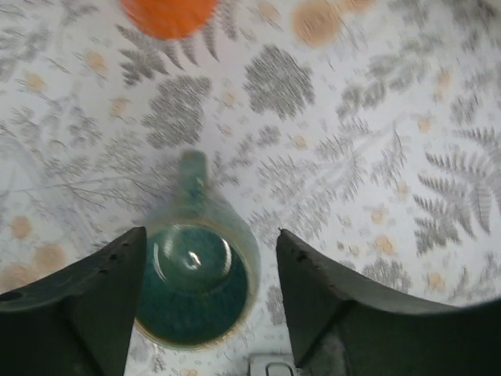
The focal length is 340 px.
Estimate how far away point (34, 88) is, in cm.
29.9
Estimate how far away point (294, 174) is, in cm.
29.8
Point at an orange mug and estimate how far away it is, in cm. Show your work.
Location: (167, 19)
Endpoints: (131, 19), (208, 19)
Apparent size = 208 − 131 = 77 px
Real size ≈ 6.6 cm
Distance from the camera = focal length × real size / apparent size = 340 × 6.6 / 77 = 29.1 cm
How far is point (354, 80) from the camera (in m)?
0.287
